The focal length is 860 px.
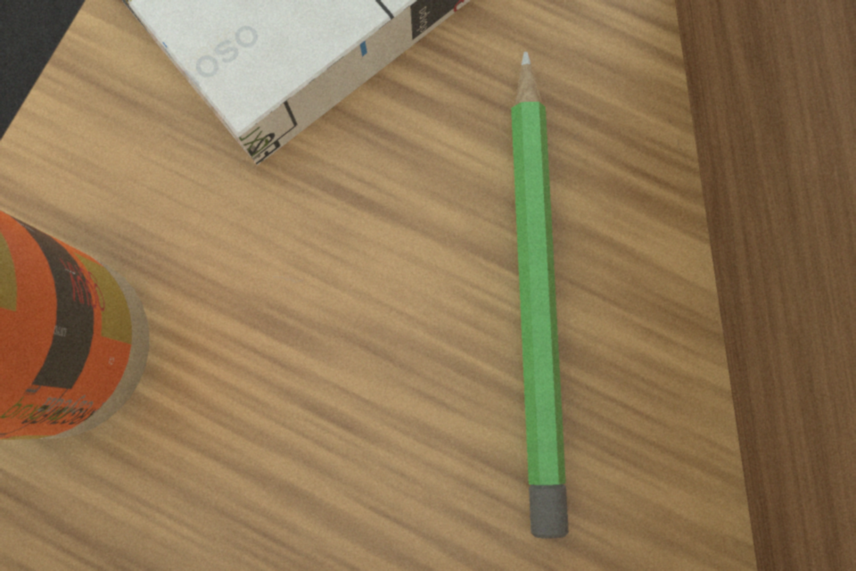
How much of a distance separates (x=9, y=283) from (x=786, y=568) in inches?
7.74

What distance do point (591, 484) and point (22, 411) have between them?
15.1cm

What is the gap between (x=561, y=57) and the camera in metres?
0.267

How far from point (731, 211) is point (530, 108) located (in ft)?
0.212

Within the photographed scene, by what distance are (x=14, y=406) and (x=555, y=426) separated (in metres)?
0.137

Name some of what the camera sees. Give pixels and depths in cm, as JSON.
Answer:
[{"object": "pencil", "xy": [539, 311], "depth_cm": 24.4}]

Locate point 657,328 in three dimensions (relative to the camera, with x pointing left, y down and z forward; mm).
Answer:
(-68, 13, 253)

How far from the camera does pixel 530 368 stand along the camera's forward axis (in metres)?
0.243

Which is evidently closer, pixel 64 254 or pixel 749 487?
pixel 64 254

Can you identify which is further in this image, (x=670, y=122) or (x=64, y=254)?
(x=670, y=122)

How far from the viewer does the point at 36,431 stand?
217 millimetres

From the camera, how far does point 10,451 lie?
0.248m

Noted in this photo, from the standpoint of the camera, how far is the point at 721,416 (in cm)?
24.8

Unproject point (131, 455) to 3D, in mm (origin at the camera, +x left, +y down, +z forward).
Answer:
(86, 49, 248)

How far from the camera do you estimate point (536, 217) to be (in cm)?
24.9

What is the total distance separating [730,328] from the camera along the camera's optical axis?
0.246 meters

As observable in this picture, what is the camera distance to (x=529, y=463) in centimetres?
24.1

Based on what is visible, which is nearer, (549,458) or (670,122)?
(549,458)
